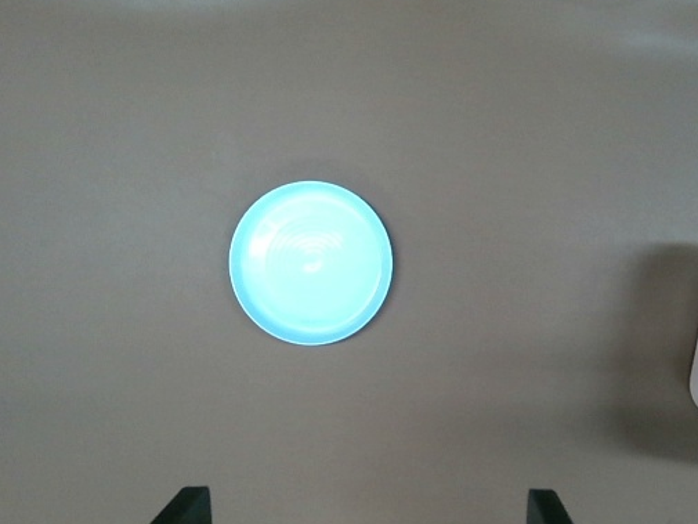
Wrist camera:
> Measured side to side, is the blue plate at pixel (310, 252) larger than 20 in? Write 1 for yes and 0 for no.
0
